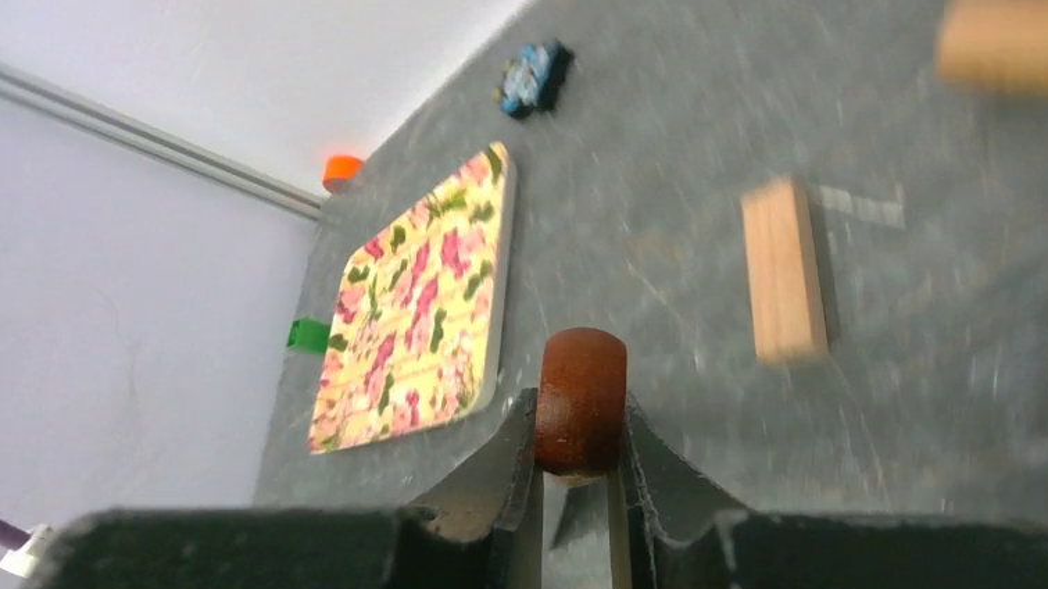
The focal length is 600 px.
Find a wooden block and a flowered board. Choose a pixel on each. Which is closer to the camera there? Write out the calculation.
Wooden block: at (778, 231), depth ≈ 24.6 cm
Flowered board: at (410, 360), depth ≈ 48.6 cm
Comparison: 24.6 < 48.6
Answer: wooden block
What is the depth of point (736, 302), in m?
0.270
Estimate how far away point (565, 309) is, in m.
0.361
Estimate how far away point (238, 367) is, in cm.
80.8
